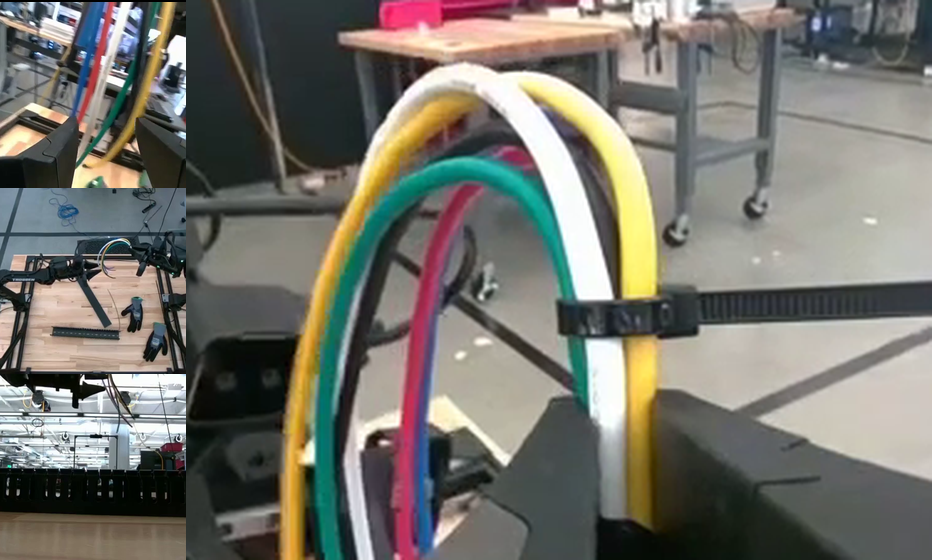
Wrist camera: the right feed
Input: Work out whether the surface at <744, 110> or the surface at <674, 73> is the more distant one.
a. the surface at <744, 110>
b. the surface at <674, 73>
Output: a. the surface at <744, 110>
Input: What's the depth to the surface at <730, 481>?
a. 0.07 metres
b. 0.03 metres
Output: a. 0.07 metres
Input: Say the depth of the surface at <529, 367>.
a. 2.79 metres
b. 0.82 metres
c. 0.45 metres
d. 1.52 metres
Output: a. 2.79 metres
